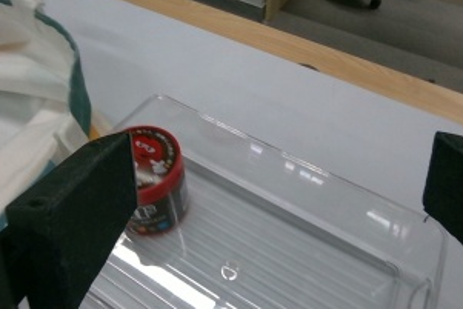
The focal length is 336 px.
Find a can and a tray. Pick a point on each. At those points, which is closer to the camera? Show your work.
Can: pixel (157, 177), depth: about 24.2 cm
Tray: pixel (296, 246), depth: about 29.3 cm
Comparison: 24.2 < 29.3
Closer: can
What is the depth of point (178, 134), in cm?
37.1
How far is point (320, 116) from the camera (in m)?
0.402
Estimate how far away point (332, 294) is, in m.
0.268
